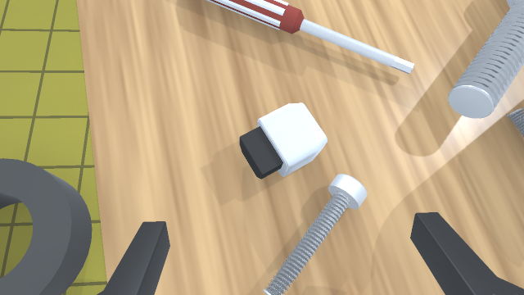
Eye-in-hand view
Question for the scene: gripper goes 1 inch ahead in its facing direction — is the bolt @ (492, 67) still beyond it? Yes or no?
yes
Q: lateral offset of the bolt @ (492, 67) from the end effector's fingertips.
right: 3.7 inches
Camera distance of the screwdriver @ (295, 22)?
around 6.7 inches
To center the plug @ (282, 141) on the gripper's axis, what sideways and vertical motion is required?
left: 0.0 inches; up: 0.8 inches
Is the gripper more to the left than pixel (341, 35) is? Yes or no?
yes
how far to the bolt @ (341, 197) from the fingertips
around 1.3 inches
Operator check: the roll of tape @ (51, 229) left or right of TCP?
left
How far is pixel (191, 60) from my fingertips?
around 3.9 inches
